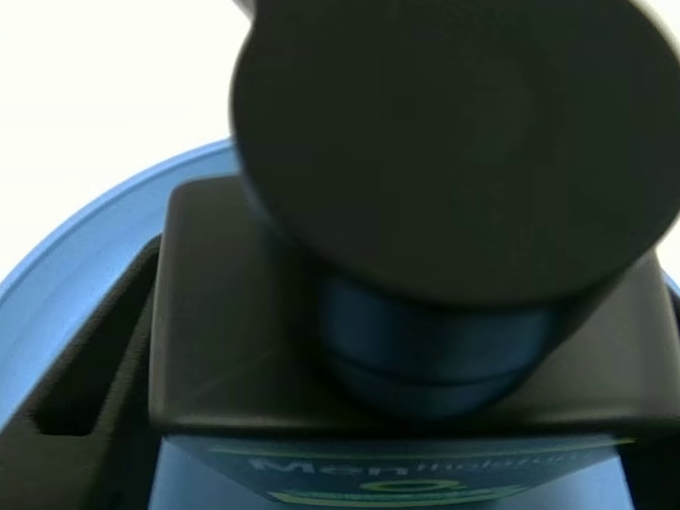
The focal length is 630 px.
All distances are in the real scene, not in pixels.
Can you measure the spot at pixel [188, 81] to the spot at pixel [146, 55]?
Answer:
Around 2.3 cm
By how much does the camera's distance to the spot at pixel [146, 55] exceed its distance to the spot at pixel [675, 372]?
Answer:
Around 17.9 cm
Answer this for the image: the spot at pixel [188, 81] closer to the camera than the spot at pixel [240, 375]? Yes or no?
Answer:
No
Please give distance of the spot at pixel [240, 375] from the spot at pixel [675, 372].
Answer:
Around 4.8 cm
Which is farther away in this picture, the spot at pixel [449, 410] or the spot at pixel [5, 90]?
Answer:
The spot at pixel [5, 90]
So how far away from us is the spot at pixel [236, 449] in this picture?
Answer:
Around 7.2 cm
